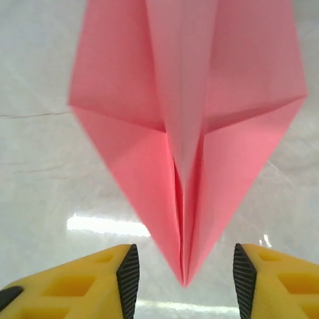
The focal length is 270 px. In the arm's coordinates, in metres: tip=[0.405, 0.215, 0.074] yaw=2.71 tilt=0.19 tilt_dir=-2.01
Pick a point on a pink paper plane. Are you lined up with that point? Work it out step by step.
Pink paper plane: at (185, 129)
Spot straight below the gripper: (185, 197)
Offset right in the image: about 0.000 m
Offset up in the image: about 0.036 m
Image right, in the arm's axes = (cos(yaw), sin(yaw)) = (cos(2.71), sin(2.71)) = (-0.908, 0.418)
Image up, in the arm's axes = (-sin(yaw), cos(yaw)) = (-0.418, -0.908)
Move = offset right * image right + offset up * image up = 0.000 * (-0.908, 0.418) + 0.036 * (-0.418, -0.908) = (-0.015, -0.033) m
New position = tip + move = (0.405, 0.215) + (-0.015, -0.033) = (0.390, 0.182) m
Length of the move = sqrt((-0.015)^2 + (-0.033)^2) = 0.036 m
Lined up (within 0.02 m)? 0.036 >= 0.02, so no
